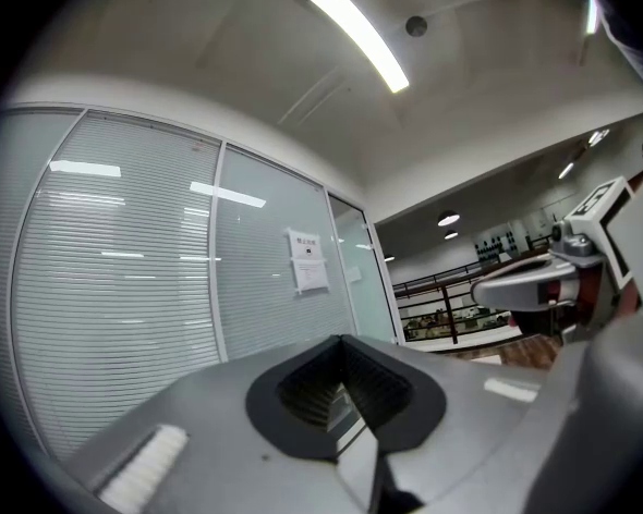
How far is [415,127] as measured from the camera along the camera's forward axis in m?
1.912

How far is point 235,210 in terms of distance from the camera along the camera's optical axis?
0.947 metres

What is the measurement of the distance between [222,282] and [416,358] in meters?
0.913

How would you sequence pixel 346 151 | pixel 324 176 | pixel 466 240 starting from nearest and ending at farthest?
1. pixel 324 176
2. pixel 346 151
3. pixel 466 240

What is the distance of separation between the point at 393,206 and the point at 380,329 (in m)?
1.738

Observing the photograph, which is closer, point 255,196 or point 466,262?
point 255,196

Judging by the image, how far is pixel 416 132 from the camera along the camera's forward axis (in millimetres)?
1909

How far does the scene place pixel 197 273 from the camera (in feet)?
2.293

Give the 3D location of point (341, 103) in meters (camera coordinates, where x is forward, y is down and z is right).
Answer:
(1.753, -2.130, 0.248)

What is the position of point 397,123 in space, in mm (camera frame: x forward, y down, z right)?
(2043, -2182, 1200)

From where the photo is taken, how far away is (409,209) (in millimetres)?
2111

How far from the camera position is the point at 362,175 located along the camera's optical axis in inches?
104.68

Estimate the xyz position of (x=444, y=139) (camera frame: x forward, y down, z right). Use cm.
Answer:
(163.6, -165.9, 169.9)

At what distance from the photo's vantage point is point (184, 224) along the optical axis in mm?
706

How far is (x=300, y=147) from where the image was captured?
1.675 metres

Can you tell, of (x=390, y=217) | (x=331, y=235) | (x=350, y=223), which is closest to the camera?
(x=331, y=235)

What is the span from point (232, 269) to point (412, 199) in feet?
7.535

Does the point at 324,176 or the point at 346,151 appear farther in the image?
the point at 346,151

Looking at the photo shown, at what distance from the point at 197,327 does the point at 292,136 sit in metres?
2.012

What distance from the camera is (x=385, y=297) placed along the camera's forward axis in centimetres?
211.9

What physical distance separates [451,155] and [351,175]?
1511mm

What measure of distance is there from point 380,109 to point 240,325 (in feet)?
10.015

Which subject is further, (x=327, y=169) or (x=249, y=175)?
(x=327, y=169)
